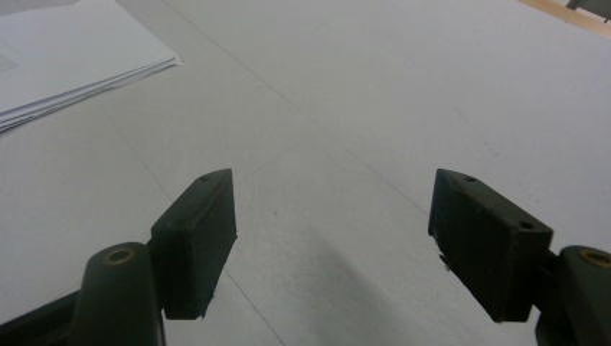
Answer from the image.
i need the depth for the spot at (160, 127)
Around 0.178 m.
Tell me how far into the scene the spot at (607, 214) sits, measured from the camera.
Around 0.173 m.
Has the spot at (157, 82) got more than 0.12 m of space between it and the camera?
Yes.
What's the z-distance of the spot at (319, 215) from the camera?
Around 0.155 m.
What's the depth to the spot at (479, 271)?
Around 0.077 m.
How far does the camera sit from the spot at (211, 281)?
Around 0.080 m.
